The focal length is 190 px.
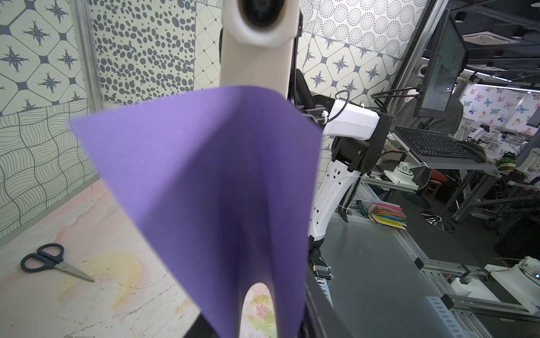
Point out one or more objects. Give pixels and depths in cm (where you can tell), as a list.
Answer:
- square paper (204,182)
- floral mat (110,304): 41.1 cm

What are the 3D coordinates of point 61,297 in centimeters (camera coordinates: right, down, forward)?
(-43.8, 26.5, 40.4)

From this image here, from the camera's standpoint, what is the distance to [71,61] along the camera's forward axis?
1.933 ft

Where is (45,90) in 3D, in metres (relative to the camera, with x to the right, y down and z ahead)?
(-0.623, -0.194, 0.531)

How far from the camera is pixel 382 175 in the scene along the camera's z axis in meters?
1.317

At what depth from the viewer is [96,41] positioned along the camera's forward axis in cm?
61.9

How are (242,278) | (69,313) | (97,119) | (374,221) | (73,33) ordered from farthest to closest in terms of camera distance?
1. (374,221)
2. (73,33)
3. (69,313)
4. (242,278)
5. (97,119)

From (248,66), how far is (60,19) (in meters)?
0.788

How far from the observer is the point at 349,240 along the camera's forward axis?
732 mm

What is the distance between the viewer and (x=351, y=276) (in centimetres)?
59.9

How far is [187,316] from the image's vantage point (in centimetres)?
42.4

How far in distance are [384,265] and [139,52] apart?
3.537 ft

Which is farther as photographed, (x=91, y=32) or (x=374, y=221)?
(x=374, y=221)

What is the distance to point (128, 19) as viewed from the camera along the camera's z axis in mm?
590

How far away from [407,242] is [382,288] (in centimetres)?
31.0

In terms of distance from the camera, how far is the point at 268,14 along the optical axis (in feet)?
0.291

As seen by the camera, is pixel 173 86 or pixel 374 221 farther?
pixel 374 221

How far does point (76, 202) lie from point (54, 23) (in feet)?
1.611
